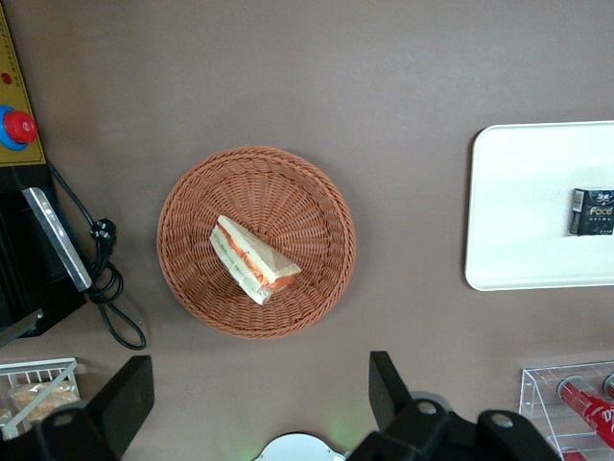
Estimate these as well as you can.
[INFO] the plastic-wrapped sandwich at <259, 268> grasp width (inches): 2.6
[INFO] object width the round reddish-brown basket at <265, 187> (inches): 11.5
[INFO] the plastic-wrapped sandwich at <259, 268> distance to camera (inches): 19.7
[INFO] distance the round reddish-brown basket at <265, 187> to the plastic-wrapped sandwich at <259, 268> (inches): 5.4
